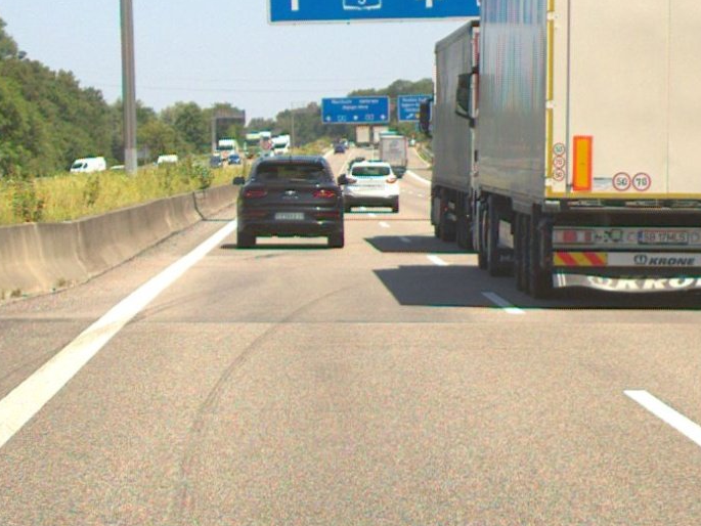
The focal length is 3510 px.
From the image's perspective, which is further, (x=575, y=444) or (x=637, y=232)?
(x=637, y=232)

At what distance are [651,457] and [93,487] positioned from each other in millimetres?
3318

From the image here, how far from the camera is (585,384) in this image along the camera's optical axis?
2432cm

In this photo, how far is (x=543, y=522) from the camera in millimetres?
15135

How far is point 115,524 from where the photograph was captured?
15.0m

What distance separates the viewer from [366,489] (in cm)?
1666

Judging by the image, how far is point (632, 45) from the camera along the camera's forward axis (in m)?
35.2

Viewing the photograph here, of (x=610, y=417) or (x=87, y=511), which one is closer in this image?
(x=87, y=511)

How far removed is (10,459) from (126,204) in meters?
38.0

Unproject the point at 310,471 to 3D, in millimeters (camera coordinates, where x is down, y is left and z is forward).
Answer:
(1039, 202, 17634)

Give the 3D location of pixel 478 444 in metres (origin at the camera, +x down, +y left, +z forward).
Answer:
(0.99, -0.70, 19.24)

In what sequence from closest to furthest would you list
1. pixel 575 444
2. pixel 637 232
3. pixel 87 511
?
1. pixel 87 511
2. pixel 575 444
3. pixel 637 232

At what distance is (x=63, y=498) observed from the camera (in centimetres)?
1615

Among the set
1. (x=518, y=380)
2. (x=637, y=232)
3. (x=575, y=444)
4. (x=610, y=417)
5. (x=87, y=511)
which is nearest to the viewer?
(x=87, y=511)

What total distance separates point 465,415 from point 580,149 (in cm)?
1377

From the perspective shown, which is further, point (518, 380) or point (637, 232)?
point (637, 232)

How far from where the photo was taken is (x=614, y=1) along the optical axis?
115ft

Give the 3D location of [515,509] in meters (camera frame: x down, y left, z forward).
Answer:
(1.09, -0.74, 15.73)

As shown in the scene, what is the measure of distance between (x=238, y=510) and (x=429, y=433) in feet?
14.8

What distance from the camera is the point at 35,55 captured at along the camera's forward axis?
39.9 metres

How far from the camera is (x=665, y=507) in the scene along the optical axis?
15.8m

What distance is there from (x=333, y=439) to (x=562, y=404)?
10.2 feet

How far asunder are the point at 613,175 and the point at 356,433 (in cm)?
1531
